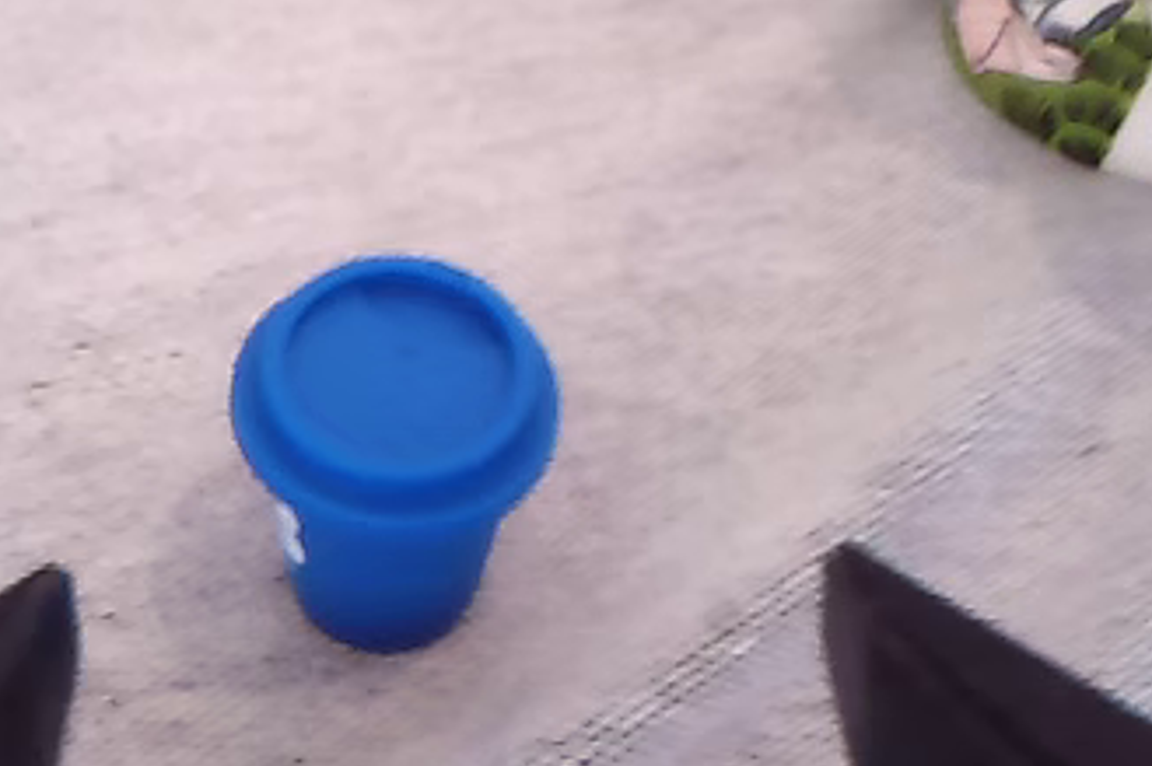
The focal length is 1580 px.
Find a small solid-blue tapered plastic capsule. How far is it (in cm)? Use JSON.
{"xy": [397, 449], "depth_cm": 16.5}
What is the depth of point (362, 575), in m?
0.176
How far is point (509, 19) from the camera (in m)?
0.276
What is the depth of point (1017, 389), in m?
0.221
